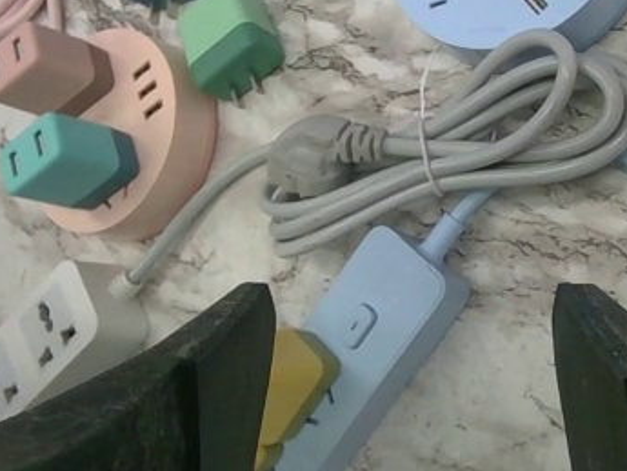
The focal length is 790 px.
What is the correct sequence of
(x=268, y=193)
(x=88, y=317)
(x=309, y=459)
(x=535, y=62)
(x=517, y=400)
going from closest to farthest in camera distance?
1. (x=535, y=62)
2. (x=517, y=400)
3. (x=309, y=459)
4. (x=268, y=193)
5. (x=88, y=317)

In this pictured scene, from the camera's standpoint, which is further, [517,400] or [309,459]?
[309,459]

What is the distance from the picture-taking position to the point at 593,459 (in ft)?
0.365

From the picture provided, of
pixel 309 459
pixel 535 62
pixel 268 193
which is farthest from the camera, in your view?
pixel 268 193

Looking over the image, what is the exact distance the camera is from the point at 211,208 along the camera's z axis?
0.412 metres

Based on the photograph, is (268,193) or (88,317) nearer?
(268,193)

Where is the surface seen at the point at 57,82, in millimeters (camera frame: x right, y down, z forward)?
(-122, -75, 405)

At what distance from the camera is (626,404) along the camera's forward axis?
0.089m

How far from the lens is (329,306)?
32.8 cm

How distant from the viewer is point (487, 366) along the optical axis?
12.26 inches

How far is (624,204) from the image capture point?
28.6 centimetres

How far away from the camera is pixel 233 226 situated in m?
0.401

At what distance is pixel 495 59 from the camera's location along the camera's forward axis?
28.9cm

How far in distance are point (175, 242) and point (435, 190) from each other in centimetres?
16.2

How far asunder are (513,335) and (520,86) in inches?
3.86

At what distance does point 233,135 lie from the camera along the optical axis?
1.345ft

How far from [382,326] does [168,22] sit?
233mm

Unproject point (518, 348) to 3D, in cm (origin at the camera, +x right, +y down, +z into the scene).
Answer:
(8.1, 4.5, 30.4)

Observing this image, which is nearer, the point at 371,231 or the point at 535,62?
the point at 535,62

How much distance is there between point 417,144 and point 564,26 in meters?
0.073

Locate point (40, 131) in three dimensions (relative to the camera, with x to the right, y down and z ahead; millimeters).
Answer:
(-120, -47, 377)

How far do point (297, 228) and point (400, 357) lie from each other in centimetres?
7.0

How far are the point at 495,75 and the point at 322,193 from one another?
0.086 m
